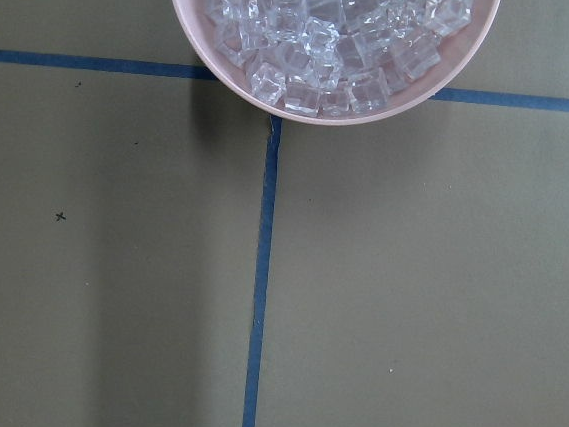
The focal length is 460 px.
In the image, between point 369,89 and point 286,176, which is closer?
point 369,89

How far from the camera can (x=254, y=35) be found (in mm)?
315

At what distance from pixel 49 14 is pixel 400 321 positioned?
37.6 cm

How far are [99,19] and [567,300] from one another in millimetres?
443

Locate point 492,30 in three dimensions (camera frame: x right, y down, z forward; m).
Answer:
(0.166, -0.146, 0.372)

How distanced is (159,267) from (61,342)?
0.336 feet

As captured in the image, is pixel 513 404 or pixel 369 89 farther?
pixel 513 404

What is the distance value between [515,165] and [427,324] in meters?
0.148

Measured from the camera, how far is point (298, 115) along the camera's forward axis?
29.2cm

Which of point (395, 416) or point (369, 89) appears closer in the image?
point (369, 89)

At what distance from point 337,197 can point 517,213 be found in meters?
0.147

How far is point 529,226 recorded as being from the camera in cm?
38.0

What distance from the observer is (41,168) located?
1.216 feet

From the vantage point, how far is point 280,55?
12.35 inches

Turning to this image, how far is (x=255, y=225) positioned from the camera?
376 mm

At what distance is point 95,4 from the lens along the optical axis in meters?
0.365

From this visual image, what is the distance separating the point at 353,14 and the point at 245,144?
12.6 cm

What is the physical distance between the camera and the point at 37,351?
0.377 metres

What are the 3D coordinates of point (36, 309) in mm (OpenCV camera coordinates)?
(-204, 79, 376)

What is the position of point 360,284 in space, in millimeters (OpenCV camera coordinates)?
(62, 58, 379)

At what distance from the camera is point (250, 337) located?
380 mm
